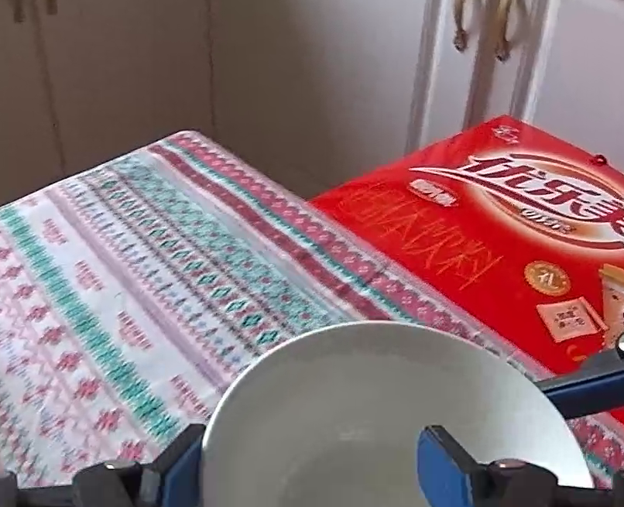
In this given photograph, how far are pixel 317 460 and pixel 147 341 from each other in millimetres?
227

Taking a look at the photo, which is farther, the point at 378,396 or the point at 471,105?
the point at 471,105

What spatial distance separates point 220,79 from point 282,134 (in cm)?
21.4

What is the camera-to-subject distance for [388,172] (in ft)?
1.791

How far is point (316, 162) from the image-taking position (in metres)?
1.112

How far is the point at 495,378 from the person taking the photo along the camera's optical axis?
170 mm

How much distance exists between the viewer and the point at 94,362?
1.135 feet

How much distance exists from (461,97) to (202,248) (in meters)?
0.524

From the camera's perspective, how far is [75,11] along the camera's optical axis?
36.21 inches

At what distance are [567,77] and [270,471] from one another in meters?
0.703

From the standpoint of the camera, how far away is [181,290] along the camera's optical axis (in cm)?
39.9

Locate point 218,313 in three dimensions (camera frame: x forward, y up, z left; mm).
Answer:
(385, -40, 63)

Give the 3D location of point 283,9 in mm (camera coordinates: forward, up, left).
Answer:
(986, 445, 52)

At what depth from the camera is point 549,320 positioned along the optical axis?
410mm

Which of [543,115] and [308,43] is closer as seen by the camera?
[543,115]

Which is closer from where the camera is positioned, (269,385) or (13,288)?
(269,385)

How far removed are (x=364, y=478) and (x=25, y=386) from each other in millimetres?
255

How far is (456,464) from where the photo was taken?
4.49 inches

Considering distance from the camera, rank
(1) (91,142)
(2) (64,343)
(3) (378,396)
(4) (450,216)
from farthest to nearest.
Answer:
1. (1) (91,142)
2. (4) (450,216)
3. (2) (64,343)
4. (3) (378,396)

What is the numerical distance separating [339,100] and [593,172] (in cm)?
52.0

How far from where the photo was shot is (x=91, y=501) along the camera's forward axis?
86mm

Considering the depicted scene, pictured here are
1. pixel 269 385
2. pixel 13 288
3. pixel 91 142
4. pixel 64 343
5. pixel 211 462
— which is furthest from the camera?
pixel 91 142

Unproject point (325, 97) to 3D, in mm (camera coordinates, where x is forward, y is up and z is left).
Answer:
(1015, 280, -24)
